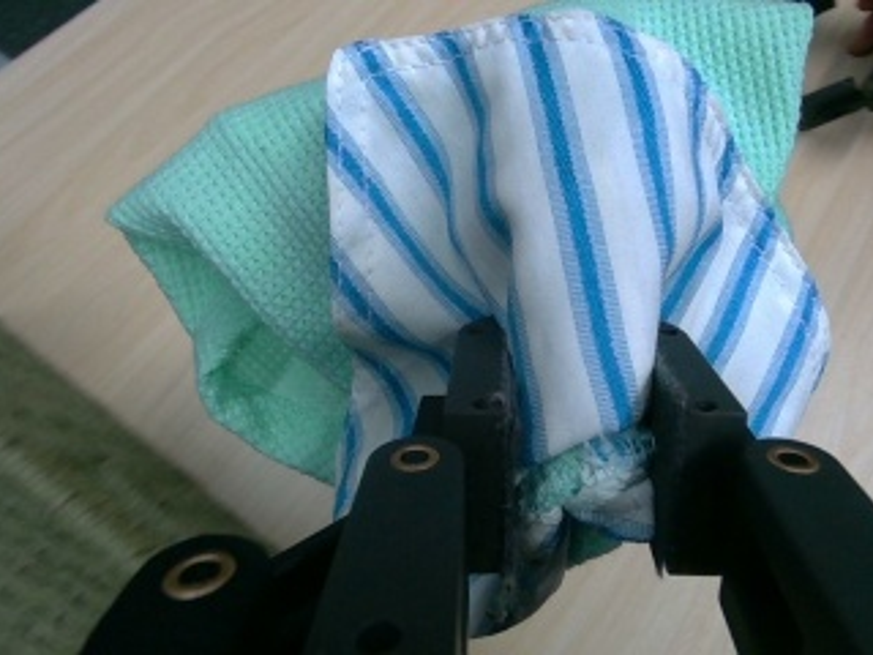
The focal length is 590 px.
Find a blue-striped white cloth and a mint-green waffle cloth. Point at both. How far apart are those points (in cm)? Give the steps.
Blue-striped white cloth: pixel (549, 206), depth ≈ 8.5 cm
Mint-green waffle cloth: pixel (219, 219), depth ≈ 11.1 cm
Offset across the image ≈ 6.0 cm
Depth offset = 11.1 - 8.5 = 2.6 cm
Distance = √(offset across the image² + depth offset²) = √(6.0² + 2.6²) = 6.5 cm
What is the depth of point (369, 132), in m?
0.097
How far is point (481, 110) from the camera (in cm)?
9.3
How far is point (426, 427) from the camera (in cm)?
8.4
